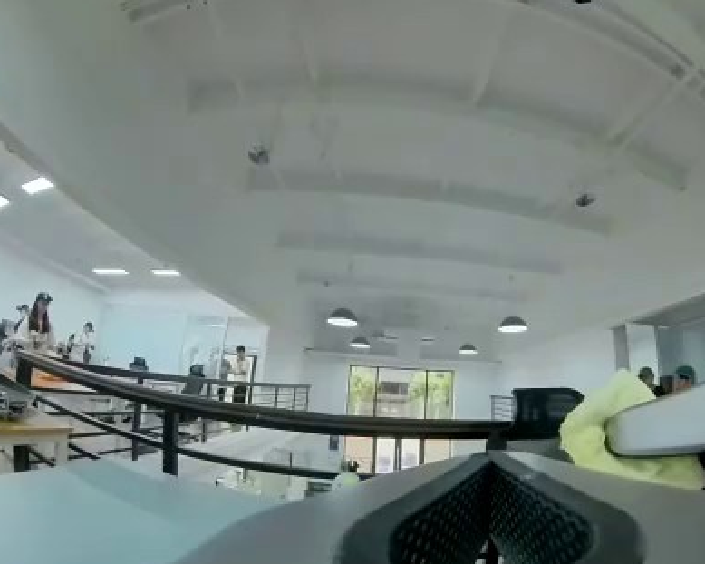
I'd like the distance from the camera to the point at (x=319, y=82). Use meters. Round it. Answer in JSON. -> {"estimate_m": 2.5}
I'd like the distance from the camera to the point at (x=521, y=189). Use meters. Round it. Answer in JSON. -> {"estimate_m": 3.2}
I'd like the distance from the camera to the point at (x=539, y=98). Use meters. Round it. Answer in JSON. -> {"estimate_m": 2.0}
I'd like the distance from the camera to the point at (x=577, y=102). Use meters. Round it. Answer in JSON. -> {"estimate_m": 1.9}
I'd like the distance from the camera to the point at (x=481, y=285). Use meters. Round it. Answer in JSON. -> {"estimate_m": 5.3}
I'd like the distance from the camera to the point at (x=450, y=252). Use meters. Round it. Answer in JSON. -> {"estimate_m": 4.7}
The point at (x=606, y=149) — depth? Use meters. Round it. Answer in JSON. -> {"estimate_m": 2.2}
